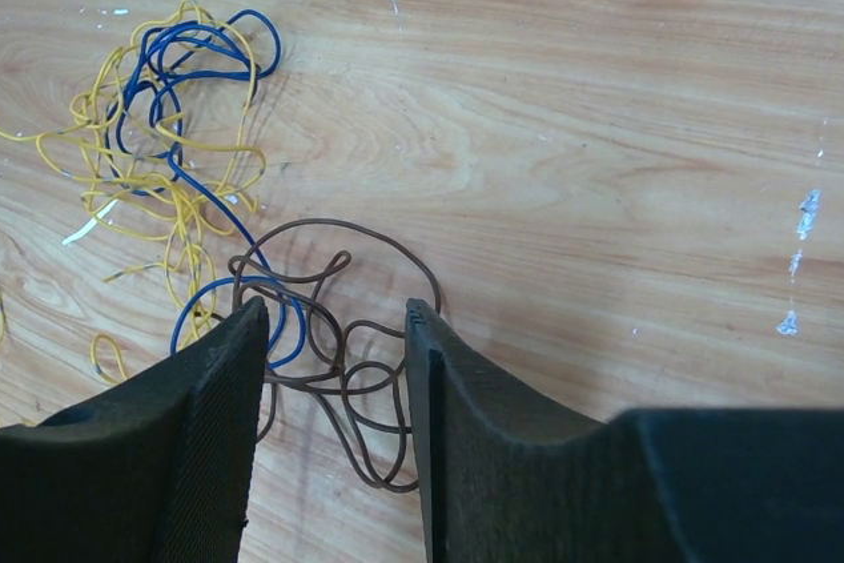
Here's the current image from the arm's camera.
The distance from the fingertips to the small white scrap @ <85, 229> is 0.157 meters.
